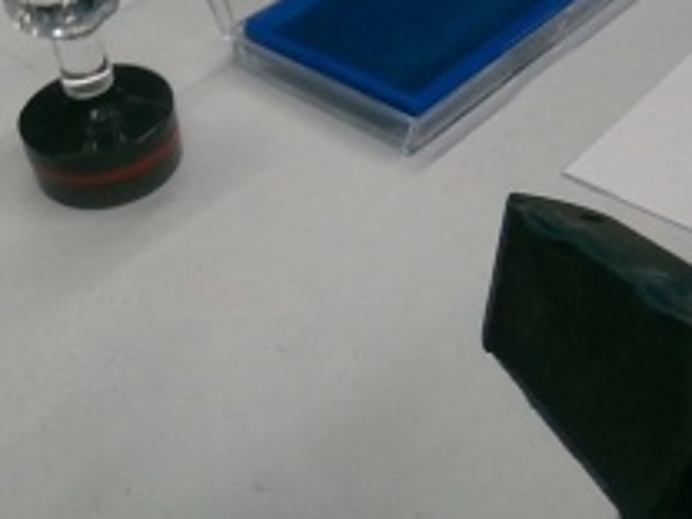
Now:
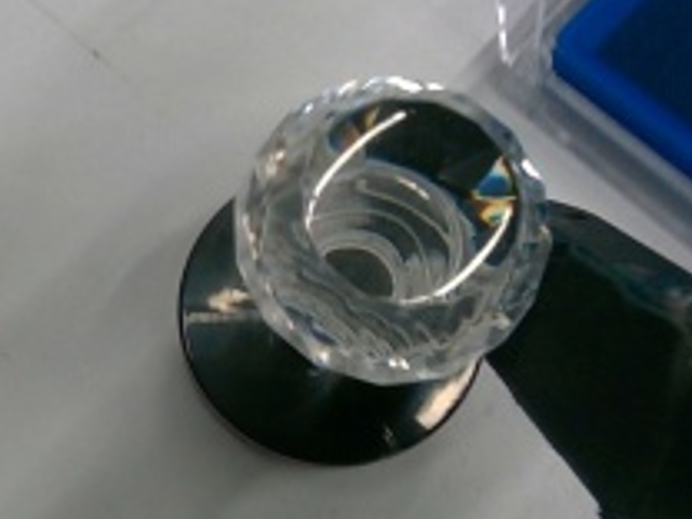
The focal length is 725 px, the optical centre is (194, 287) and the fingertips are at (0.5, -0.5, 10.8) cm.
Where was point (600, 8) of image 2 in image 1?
[280, 15]
